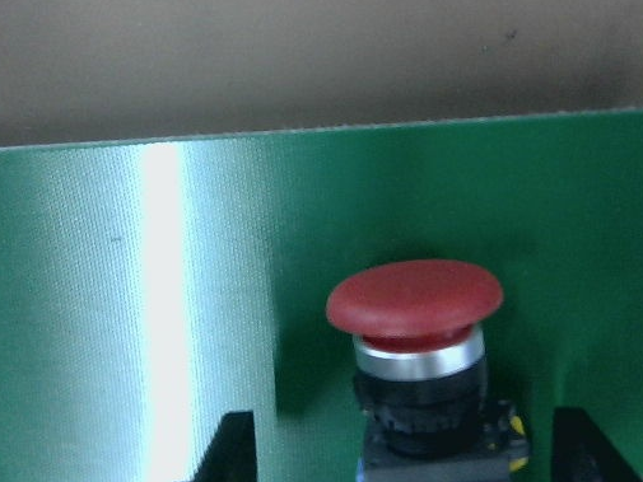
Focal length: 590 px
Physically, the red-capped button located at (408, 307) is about four centimetres in length.
